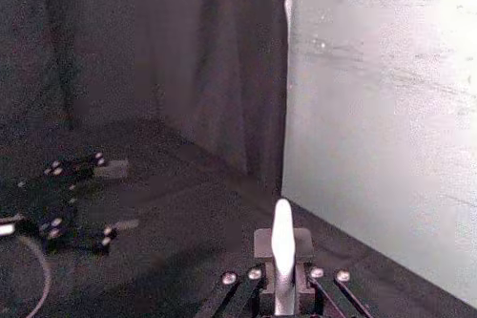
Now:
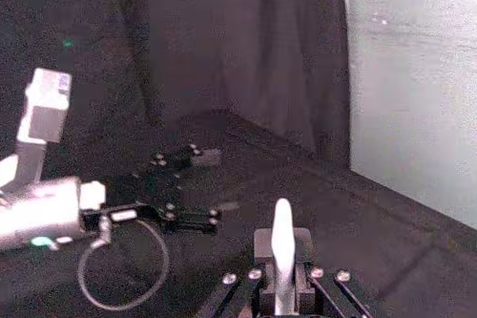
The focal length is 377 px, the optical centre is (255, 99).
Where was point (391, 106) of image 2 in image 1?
[324, 130]
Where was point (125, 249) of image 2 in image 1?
[5, 272]
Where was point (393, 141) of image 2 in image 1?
[324, 166]
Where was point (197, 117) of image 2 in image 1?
[123, 126]
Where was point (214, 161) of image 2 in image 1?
[120, 174]
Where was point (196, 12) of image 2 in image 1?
[130, 15]
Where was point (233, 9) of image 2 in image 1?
[171, 15]
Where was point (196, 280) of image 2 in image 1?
[80, 309]
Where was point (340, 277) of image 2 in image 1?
on the gripper
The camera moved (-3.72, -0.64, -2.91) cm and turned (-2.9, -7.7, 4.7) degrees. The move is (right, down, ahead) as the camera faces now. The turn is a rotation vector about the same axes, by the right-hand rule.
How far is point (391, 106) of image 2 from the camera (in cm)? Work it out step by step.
Match in image 1: (324, 130)
Lens distortion: small
Without the rotation = (324, 130) rotated by (2.9, 7.7, -4.7) degrees = (379, 104)
Shift in x = 379 − 391 = -12 px
Pixels from centre = 379 − 255 = 124 px
Depth = (focal length × move right − pixels from centre × move ahead) / shift = (377 × (-3.72) − 124 × (-2.91)) / (-12) = (-1402.44 − (-360.84)) / (-12) = -1041.6 / (-12) = 86.8 cm
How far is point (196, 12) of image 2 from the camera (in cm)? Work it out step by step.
Match in image 1: (130, 15)
Lens distortion: small
Without the rotation = (130, 15) rotated by (2.9, 7.7, -4.7) degrees = (176, 6)
Shift in x = 176 − 196 = -20 px
Pixels from centre = 176 − 255 = -79 px
Depth = (focal length × move right − pixels from centre × move ahead) / shift = (377 × (-3.72) − (-79) × (-2.91)) / (-20) = (-1402.44 − 229.89) / (-20) = -1632.33 / (-20) = 81.6 cm
